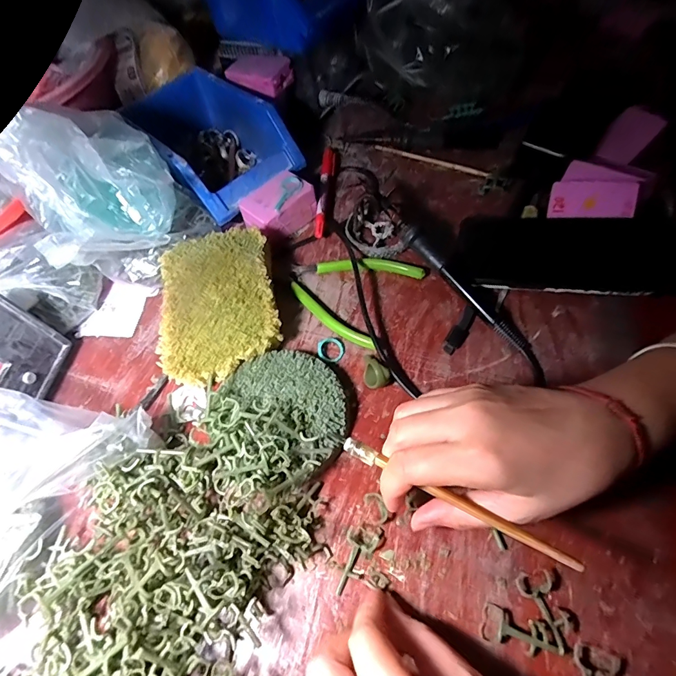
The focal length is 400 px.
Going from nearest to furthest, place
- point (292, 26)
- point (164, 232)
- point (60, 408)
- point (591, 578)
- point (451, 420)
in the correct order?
point (451, 420), point (591, 578), point (60, 408), point (164, 232), point (292, 26)

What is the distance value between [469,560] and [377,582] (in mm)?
62

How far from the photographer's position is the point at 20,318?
317mm

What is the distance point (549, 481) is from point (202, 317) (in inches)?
10.49

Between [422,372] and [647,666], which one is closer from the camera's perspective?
[647,666]

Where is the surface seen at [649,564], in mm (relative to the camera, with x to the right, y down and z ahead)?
(196, 142, 254)

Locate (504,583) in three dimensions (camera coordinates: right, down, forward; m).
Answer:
(0.104, 0.154, 0.253)

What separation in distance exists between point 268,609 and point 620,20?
77.5 cm

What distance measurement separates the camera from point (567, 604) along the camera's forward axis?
24.5 cm

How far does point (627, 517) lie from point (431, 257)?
0.237m

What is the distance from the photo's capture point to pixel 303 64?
0.460 metres

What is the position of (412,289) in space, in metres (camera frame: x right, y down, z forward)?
(0.070, -0.045, 0.378)

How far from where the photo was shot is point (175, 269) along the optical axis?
13.82 inches

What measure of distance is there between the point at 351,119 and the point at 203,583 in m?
0.525

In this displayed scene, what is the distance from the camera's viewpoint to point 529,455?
205 mm

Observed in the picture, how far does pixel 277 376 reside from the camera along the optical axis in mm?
317

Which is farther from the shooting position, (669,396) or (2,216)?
(2,216)

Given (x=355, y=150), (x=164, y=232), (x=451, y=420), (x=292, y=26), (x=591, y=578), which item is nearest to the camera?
(x=451, y=420)

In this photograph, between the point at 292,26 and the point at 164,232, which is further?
the point at 292,26

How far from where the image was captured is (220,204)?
0.402 m

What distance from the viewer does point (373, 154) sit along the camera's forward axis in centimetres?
49.2

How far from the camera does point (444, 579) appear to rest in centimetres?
25.7

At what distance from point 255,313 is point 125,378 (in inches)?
5.26
